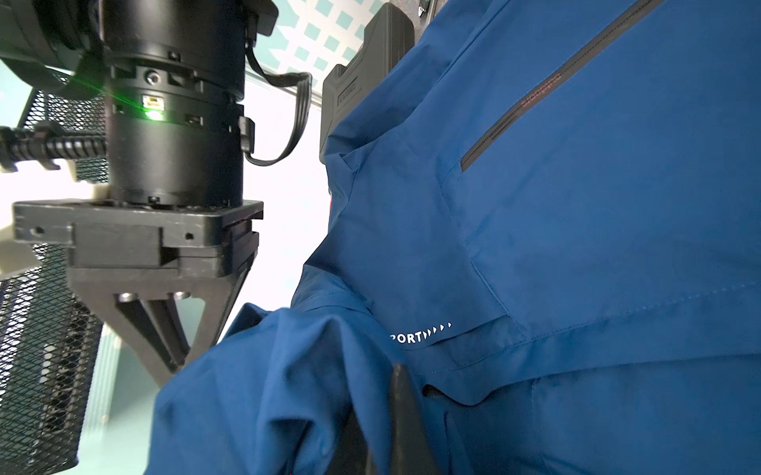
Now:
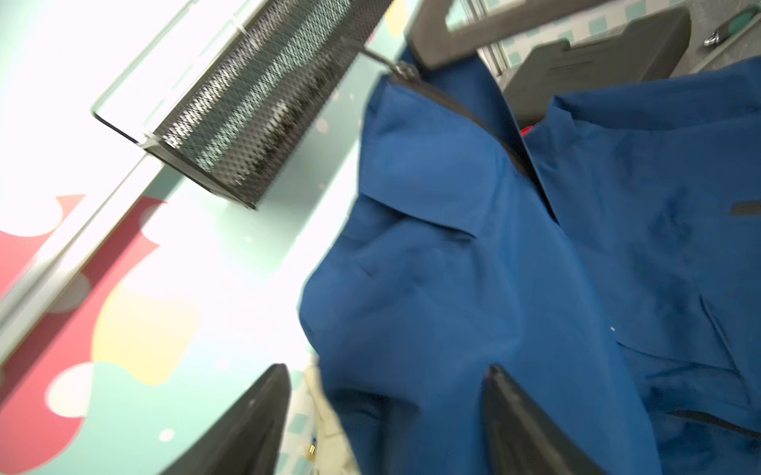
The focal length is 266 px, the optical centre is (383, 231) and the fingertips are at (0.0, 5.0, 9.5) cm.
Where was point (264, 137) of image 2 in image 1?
[43, 392]
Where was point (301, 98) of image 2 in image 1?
[68, 323]
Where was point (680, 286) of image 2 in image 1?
[461, 254]
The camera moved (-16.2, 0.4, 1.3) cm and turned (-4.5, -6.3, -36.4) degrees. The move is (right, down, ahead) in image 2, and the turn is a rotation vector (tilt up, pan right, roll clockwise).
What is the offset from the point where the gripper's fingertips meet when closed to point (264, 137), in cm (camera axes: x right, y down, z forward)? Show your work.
Match in image 1: (43, 392)
Lens distortion: small
Corrected for the turn = (43, 392) rotated by (4.5, 6.3, 36.4) degrees = (95, 158)
Parallax in x = 95 - 264 = -169 px
Pixels from centre = 95 - 383 = -288 px
Depth = (focal length × move right - pixels from centre × move ahead) / parallax = (266 × (-16.2) - (-288) × 1.3) / (-169) = (-4309.2 - (-374.4)) / (-169) = -3934.8 / (-169) = 23.3 cm
Right of the camera ≈ -10.5 cm
Down from the camera ≈ -7.6 cm
From the fingertips = (right, down, depth) - fingertips = (-10.5, -7.6, 23.3) - (0.0, 5.0, 9.5) = (-10.5, -12.6, 13.8) cm
Is that point where the fingertips would close? no
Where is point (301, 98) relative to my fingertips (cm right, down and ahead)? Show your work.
Match in image 1: (68, 323)
Lens distortion: small
Corrected for the turn = (68, 323) rotated by (4.5, 6.3, 36.4) degrees = (140, 120)
Parallax in x = 140 - 301 = -161 px
Pixels from centre = 140 - 383 = -243 px
Depth = (focal length × move right - pixels from centre × move ahead) / parallax = (266 × (-16.2) - (-243) × 1.3) / (-161) = (-4309.2 - (-315.9)) / (-161) = -3993.3 / (-161) = 24.8 cm
Right of the camera ≈ -7.7 cm
Down from the camera ≈ -11.6 cm
From the fingertips = (right, down, depth) - fingertips = (-7.7, -11.6, 24.8) - (0.0, 5.0, 9.5) = (-7.7, -16.6, 15.3) cm
Is that point where the fingertips would close? no
